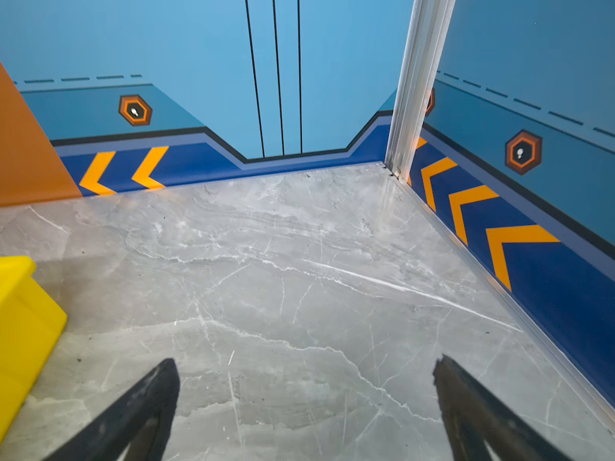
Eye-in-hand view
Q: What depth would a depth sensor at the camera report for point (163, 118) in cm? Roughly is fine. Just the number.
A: 41
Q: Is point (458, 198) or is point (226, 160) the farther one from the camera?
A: point (226, 160)
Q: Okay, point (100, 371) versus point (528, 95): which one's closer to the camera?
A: point (100, 371)
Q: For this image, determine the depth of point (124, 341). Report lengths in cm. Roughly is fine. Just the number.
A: 25
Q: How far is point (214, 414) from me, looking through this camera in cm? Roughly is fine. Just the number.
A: 21
